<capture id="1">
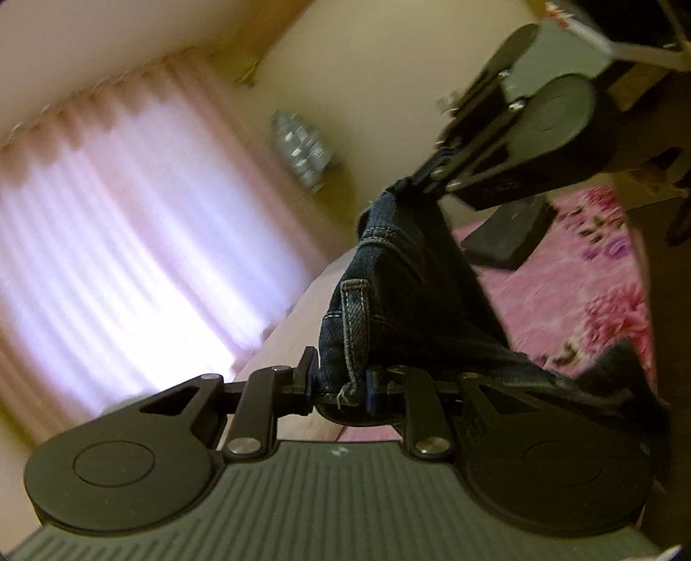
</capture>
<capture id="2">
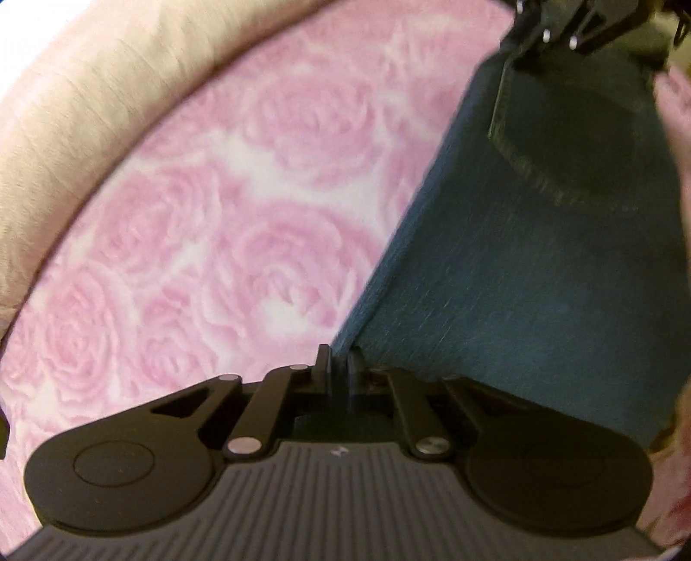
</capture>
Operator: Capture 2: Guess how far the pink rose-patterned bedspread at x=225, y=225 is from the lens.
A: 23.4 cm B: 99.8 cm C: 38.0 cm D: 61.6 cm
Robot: A
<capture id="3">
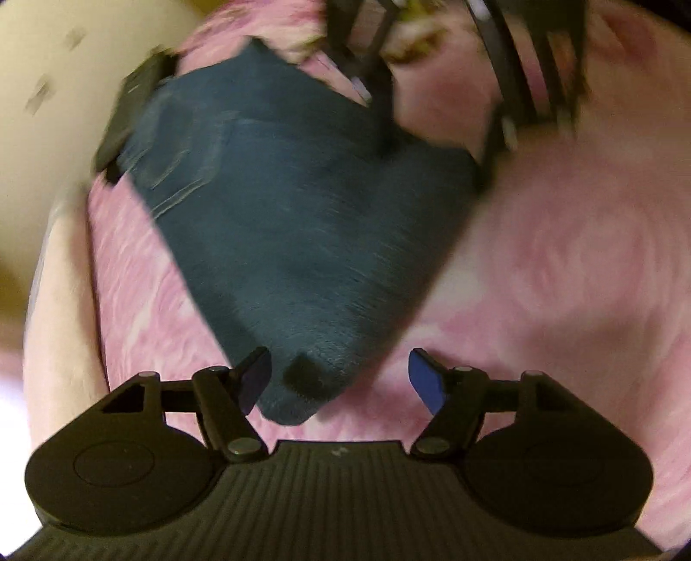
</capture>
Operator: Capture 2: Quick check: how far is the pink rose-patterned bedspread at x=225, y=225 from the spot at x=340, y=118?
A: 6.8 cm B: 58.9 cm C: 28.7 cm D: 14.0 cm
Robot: D
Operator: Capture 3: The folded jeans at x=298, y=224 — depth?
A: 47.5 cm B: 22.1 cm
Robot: B
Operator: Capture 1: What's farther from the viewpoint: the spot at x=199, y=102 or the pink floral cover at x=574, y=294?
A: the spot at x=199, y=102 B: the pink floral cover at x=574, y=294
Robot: A
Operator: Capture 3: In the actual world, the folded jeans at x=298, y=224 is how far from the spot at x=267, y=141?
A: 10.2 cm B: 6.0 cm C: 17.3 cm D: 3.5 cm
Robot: A
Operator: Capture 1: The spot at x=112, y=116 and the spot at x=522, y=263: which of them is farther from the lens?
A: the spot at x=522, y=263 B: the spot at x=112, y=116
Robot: B
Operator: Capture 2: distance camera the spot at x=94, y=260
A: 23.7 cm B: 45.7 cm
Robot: A
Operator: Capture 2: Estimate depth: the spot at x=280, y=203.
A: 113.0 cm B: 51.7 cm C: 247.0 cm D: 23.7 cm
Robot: D
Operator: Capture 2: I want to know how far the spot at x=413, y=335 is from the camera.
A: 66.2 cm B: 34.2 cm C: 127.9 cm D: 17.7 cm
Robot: D
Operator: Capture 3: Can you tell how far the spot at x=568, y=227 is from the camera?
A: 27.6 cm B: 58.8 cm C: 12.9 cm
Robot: C
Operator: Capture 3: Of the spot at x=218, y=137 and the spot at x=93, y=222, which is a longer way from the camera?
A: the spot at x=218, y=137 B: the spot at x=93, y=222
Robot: B
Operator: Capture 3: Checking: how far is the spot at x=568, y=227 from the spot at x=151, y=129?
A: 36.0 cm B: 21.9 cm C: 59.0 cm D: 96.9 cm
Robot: C
